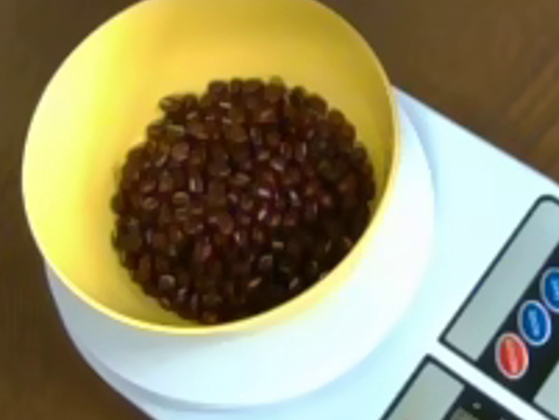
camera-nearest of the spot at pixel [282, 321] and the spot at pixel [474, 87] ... spot at pixel [282, 321]
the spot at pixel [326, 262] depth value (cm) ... 31
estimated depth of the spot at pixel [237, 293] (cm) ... 31
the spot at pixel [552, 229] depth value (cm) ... 32
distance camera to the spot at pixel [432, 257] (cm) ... 32
